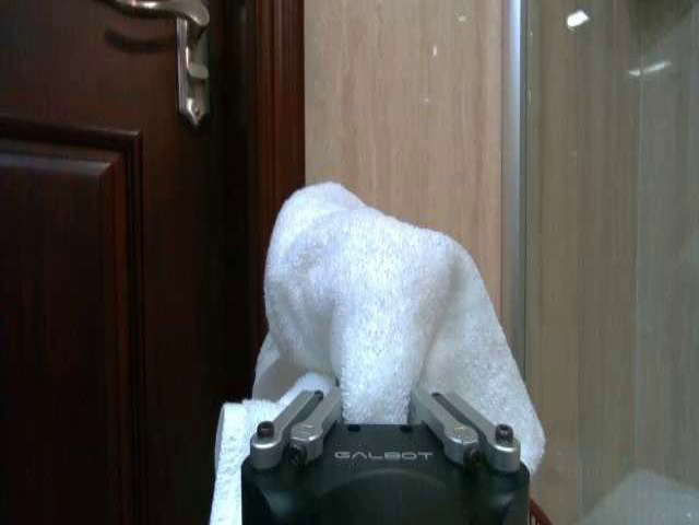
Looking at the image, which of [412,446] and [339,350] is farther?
[339,350]

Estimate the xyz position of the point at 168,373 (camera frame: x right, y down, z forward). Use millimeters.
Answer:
(-270, 116, 522)

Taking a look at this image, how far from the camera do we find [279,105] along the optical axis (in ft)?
1.587

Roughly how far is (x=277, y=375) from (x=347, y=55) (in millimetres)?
451

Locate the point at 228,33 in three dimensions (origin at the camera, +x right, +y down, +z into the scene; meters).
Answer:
(-0.182, -0.258, 0.523)

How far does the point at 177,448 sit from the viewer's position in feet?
1.731

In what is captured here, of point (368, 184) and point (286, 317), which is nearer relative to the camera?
point (286, 317)

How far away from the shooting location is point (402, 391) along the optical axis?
0.178 m

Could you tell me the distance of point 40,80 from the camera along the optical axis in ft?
1.421

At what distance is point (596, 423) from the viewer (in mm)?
664

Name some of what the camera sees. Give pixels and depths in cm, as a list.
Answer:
- towel [378,311]: 18.5 cm

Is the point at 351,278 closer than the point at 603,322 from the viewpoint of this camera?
Yes

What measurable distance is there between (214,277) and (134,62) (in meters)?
0.244

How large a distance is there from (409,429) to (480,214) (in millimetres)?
654

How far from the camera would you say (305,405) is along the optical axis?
0.159m

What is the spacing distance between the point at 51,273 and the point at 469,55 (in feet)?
2.459

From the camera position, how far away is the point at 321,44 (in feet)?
1.771

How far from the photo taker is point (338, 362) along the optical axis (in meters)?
0.187
